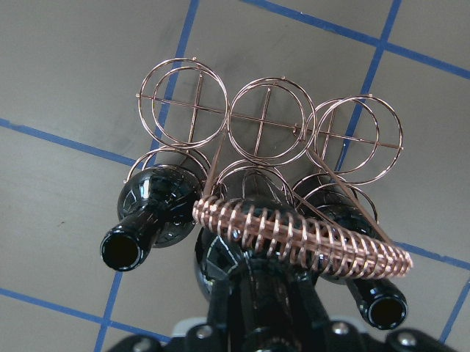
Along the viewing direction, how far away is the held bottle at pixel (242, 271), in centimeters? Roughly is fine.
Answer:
15 cm
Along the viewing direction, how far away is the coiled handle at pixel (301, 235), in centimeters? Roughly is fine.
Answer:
14 cm
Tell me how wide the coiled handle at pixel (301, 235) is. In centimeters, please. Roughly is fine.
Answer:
2 cm
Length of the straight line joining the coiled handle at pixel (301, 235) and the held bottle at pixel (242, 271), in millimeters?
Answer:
32 mm
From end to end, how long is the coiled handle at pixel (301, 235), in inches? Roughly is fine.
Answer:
4 in
